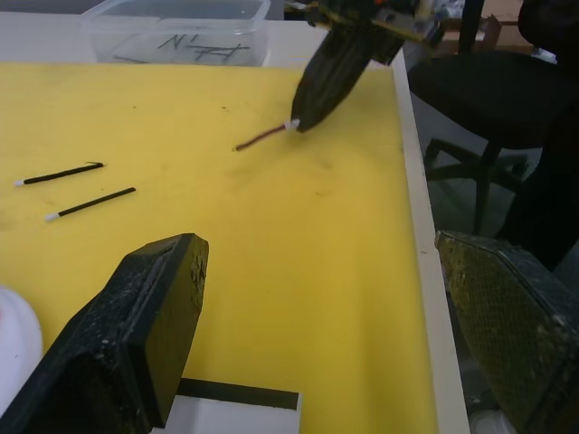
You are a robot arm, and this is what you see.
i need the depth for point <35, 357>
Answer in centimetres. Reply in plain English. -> Point <35, 357> is at a depth of 14.5 centimetres.
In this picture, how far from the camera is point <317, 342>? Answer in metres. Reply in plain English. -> Relative to the camera, point <317, 342> sits at a depth of 0.163 metres.
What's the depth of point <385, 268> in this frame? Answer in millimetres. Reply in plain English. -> Along the camera's viewing axis, point <385, 268> is 193 millimetres out.
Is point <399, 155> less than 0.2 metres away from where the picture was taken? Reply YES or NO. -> NO
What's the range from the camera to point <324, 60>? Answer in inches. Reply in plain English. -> Relative to the camera, point <324, 60> sits at a depth of 9.1 inches.
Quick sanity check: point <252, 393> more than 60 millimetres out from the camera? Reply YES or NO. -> YES
